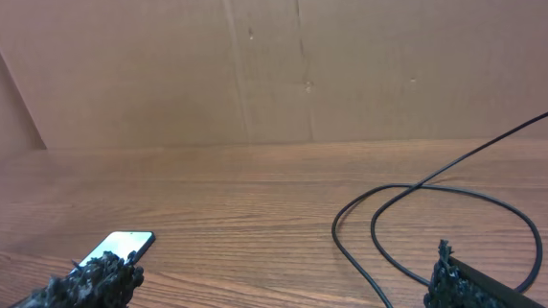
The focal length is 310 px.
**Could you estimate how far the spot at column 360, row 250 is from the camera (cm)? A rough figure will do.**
35 centimetres

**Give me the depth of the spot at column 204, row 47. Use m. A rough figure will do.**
0.65 metres

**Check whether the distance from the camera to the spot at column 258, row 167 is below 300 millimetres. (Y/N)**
N

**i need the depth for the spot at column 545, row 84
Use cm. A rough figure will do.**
48 centimetres

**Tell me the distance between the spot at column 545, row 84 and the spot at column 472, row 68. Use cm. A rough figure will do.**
11 centimetres

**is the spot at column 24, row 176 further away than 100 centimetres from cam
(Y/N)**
N

